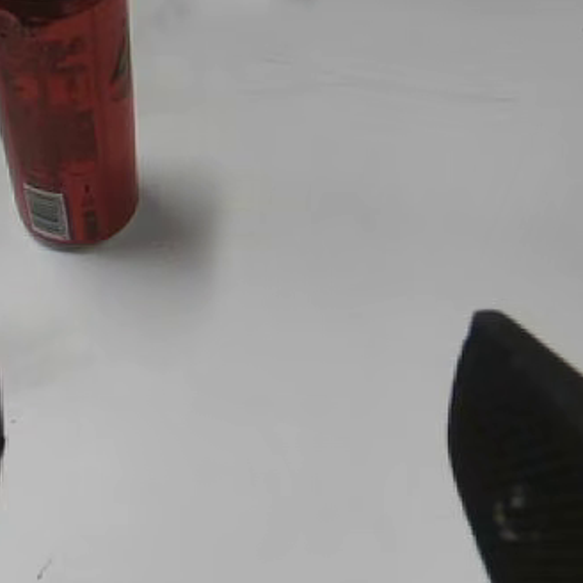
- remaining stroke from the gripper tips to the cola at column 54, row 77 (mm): 198
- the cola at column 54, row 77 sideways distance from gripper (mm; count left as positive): 58
